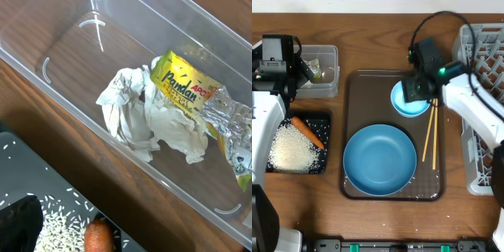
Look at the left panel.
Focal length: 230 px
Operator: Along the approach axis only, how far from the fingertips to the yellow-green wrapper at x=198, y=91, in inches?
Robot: 6.3 in.
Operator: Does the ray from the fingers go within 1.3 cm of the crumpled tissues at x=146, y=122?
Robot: No.
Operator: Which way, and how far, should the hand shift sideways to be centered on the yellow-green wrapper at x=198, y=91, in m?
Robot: Right: 0.054 m.
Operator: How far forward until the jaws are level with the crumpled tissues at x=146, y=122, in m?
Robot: 0.147 m.
